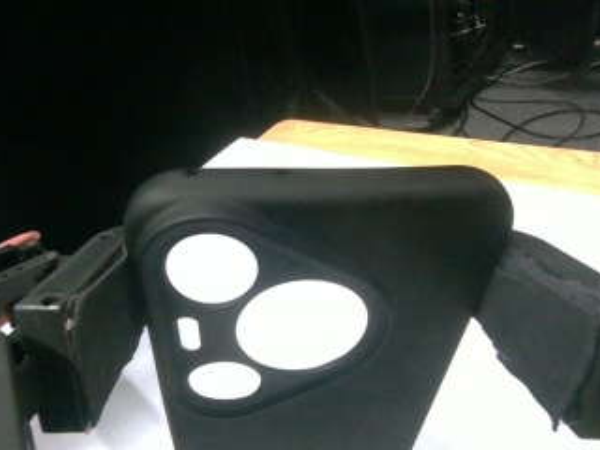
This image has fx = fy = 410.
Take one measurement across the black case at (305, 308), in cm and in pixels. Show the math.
Real size: about 7.0 cm
Opposite edges: (147, 310), (475, 307)
Apparent size = sqrt((475 - 147)^2 + (310 - 307)^2) = 328 px
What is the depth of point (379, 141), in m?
0.542
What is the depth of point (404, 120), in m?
1.653
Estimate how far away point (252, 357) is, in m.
0.090
